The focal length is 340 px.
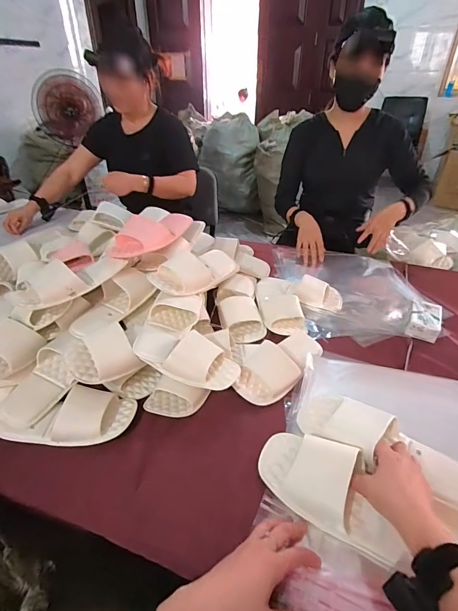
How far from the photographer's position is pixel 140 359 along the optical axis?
64.7cm

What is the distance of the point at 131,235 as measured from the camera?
2.535 ft

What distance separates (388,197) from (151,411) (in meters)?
1.335

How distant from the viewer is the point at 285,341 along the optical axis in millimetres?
759

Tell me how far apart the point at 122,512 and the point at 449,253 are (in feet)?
4.430

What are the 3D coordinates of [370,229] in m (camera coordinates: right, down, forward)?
(0.464, -0.250, 1.101)

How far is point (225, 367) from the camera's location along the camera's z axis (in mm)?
652

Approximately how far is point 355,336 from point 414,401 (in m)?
0.204

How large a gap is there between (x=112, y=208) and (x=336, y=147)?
85.6 centimetres

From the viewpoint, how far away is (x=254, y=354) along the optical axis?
0.702 m

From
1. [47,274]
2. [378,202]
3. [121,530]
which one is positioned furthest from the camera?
[378,202]

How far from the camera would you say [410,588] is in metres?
0.357

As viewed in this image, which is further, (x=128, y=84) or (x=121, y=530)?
(x=128, y=84)

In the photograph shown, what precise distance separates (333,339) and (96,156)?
134.4cm

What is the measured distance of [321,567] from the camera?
0.426 metres

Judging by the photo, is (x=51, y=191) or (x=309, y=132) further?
(x=51, y=191)

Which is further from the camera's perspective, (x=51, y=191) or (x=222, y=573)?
(x=51, y=191)

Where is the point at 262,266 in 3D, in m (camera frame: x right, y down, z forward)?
(0.108, -0.125, 1.073)

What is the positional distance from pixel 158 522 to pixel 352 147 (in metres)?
1.291

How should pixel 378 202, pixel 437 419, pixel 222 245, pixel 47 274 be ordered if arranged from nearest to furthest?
pixel 437 419, pixel 47 274, pixel 222 245, pixel 378 202

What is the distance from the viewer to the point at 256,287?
960 mm

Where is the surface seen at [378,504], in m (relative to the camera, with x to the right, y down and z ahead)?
(0.180, 0.240, 0.407)

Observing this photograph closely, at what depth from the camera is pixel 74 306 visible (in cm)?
71.5
